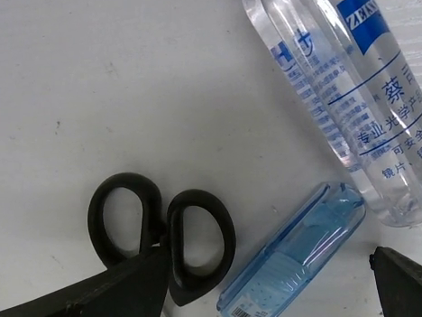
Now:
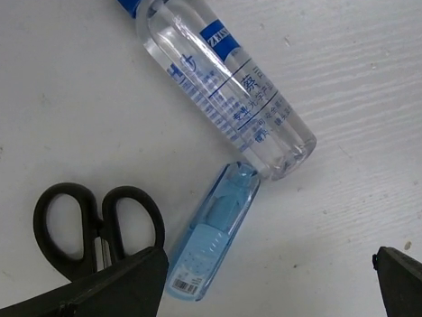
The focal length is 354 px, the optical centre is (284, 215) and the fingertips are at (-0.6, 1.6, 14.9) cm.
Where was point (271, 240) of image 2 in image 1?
[359, 279]
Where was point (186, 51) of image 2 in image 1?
[303, 24]
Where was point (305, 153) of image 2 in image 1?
out of view
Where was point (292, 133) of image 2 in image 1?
out of view
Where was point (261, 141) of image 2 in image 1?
[389, 176]
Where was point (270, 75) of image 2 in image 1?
[415, 74]
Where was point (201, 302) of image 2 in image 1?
out of view
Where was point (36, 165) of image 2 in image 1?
[98, 148]
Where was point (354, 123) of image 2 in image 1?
out of view
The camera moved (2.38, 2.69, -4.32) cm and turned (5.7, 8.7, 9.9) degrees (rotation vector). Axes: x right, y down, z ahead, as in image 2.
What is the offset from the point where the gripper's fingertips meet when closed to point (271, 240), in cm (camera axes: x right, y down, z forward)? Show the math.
In image 1: (359, 279)
Lens distortion: small
Without the rotation = (359, 279) rotated by (-5.7, -8.7, -9.9) degrees = (318, 305)
Shift in y = 305 - 240 = 65 px
Pixels from centre = 305 - 215 = 90 px
Depth = (focal length * move down - pixels from centre * move ahead) / shift = (354 * 2.69 - 90 * (-4.32)) / 65 = (952.26 - (-388.8)) / 65 = 1341.06 / 65 = 20.6 cm
Right of the camera = (x - centre x) * depth / focal length = (271 - 284) * 20.6 / 354 = -0.8 cm
Down from the camera = (y - centre y) * depth / focal length = (240 - 215) * 20.6 / 354 = 1.5 cm
From the fingertips = (right, down, depth) - fingertips = (-0.8, 1.5, 20.6) - (-0.6, 1.6, 14.9) = (-0.2, -0.1, 5.7) cm
Between the fingers? no
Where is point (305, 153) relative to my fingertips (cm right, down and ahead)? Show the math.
In image 1: out of view, so can't triangulate
Depth ~ 16.0 cm
Right of the camera = (x - centre x) * depth / focal length = (305 - 284) * 16.0 / 354 = 0.9 cm
Down from the camera = (y - centre y) * depth / focal length = (153 - 215) * 16.0 / 354 = -2.8 cm
From the fingertips = (right, down, depth) - fingertips = (0.9, -2.8, 16.0) - (-0.6, 1.6, 14.9) = (1.5, -4.4, 1.1) cm
Between the fingers? no
